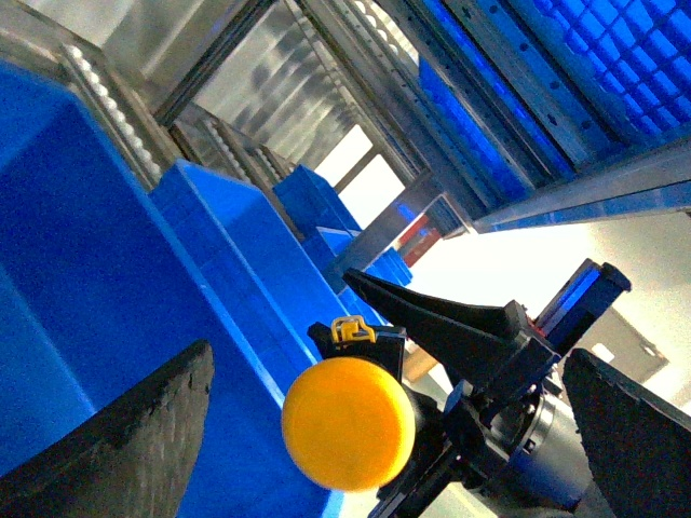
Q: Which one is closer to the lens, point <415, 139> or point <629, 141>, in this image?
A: point <629, 141>
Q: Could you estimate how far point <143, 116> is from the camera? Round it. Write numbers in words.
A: one hundred two centimetres
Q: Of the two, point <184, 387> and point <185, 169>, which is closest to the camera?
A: point <184, 387>
